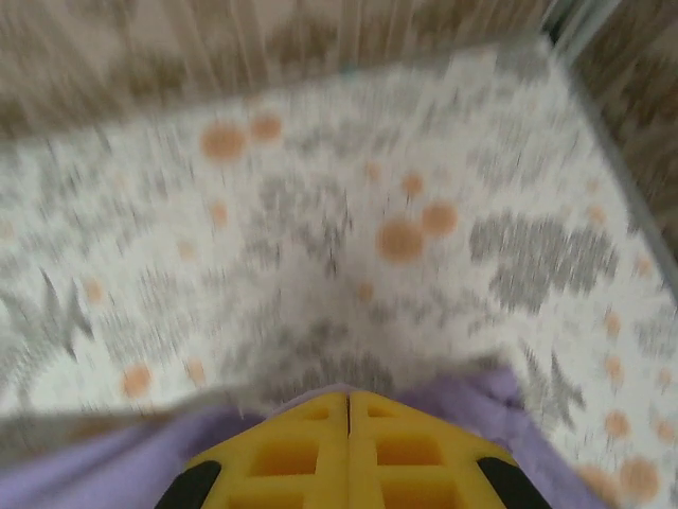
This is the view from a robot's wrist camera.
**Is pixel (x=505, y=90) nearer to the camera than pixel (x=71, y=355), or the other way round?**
pixel (x=71, y=355)

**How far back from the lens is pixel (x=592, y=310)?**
roughly 13.5 inches

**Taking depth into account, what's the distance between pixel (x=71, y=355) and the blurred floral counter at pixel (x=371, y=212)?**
roughly 10.4 inches

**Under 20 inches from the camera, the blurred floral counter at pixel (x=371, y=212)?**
yes

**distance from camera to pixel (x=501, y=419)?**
roughly 12.5 inches

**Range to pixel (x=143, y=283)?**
roughly 13.2 inches

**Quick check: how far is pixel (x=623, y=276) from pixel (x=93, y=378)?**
roughly 17.3 inches

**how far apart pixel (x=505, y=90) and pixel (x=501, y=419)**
roughly 11.8 inches

